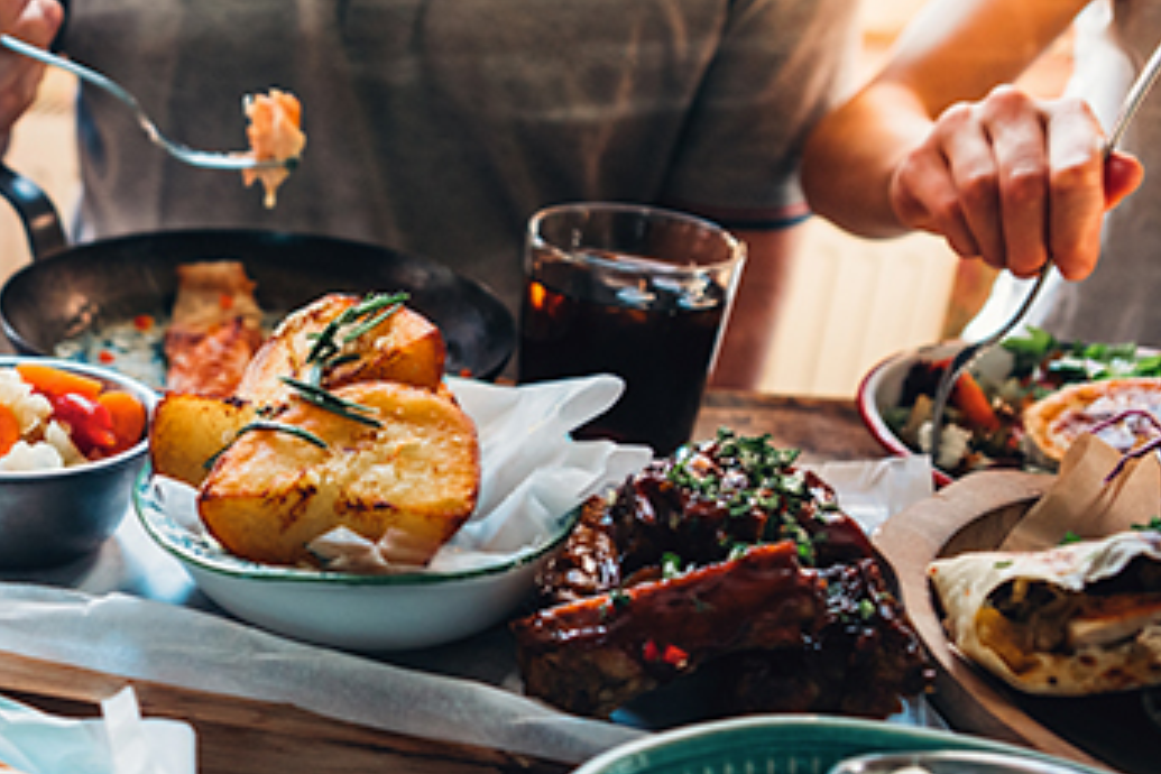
Input: the camera and point (344, 688) more than 29 cm apart? (Y/N)
Output: Y
Input: Work out how far the bowl of roasted potatoes seen at (334, 486) is from the camera's viewpoint. Tell me briefly.
Output: I'd say 58.5 cm.
Input: How far back from the white ceramic bowl seen at (344, 593) is the black frying pan seen at (159, 257) along the optical axis? Tell me briefly.
Output: The black frying pan seen at (159, 257) sits 30.9 cm further back.
Input: In the actual world, the white ceramic bowl seen at (344, 593) is how far from the bowl of roasted potatoes seen at (334, 486)? Tell me briefly.
Output: The distance is about 3.5 cm.
Input: Which has the lower depth value, point (1065, 580) or point (432, 149)? Tell me briefly.
Output: Point (1065, 580), I think.
Input: Is point (519, 499) nearer than 30 cm to the camera or not? (Y/N)
Output: N
Input: I need the actual distance from the black frying pan seen at (159, 257) to point (432, 149), not the on-screen one. Tell me briefly.
Output: Roughly 23.4 cm.
